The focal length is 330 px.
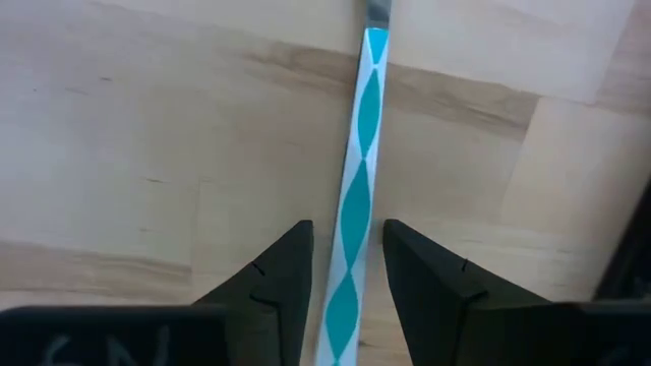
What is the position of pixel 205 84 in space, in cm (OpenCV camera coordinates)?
(-3.1, -2.5, 8.5)

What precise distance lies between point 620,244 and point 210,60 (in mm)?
137

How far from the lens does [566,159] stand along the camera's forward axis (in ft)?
0.308

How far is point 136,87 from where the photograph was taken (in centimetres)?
8.4

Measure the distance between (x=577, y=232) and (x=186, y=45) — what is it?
0.411 ft

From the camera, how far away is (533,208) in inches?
3.86

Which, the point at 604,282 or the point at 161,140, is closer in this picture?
the point at 161,140

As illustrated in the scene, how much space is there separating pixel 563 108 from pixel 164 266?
0.406ft

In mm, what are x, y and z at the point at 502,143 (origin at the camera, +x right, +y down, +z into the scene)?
(50, -11, 91)

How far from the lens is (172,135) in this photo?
0.290ft

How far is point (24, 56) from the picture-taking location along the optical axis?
0.263ft

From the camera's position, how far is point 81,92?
3.29 inches

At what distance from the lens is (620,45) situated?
0.282 ft

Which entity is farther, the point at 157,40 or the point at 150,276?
the point at 150,276

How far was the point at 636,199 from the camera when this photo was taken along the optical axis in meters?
0.101
